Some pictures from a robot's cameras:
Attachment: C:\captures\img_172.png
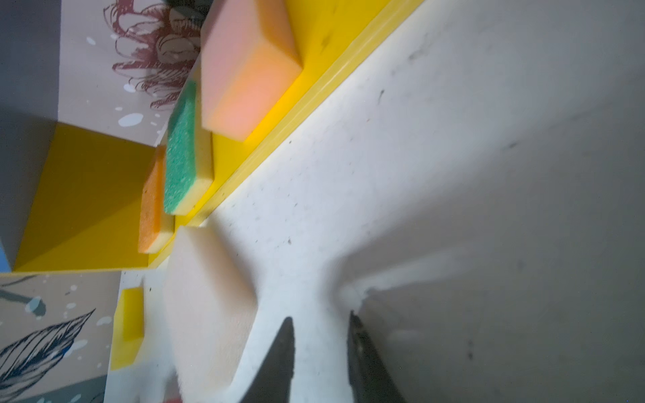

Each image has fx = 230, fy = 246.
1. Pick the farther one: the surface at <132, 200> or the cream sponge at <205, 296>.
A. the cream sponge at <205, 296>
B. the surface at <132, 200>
B
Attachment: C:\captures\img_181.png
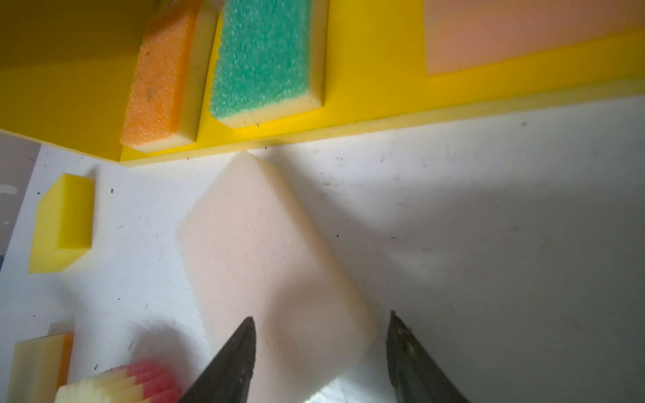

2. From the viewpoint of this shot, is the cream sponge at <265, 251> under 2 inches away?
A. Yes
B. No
B
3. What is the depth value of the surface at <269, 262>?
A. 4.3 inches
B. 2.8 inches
A
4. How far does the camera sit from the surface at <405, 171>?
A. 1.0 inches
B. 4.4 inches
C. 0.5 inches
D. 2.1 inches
B
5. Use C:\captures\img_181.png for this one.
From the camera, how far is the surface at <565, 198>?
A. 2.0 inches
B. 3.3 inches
B
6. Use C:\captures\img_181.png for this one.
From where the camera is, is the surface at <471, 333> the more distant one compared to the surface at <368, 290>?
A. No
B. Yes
A
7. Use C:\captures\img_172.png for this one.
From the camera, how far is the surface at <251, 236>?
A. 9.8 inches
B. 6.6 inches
B
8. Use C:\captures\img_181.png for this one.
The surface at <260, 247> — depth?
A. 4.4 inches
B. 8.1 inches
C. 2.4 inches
A
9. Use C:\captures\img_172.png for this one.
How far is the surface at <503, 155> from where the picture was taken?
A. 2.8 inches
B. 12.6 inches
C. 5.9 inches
A
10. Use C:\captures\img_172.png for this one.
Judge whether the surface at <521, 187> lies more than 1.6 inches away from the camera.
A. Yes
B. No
A
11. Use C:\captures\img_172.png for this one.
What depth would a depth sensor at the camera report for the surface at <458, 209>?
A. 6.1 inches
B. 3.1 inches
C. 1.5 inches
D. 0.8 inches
B
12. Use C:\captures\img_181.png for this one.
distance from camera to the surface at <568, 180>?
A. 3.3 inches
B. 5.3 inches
A
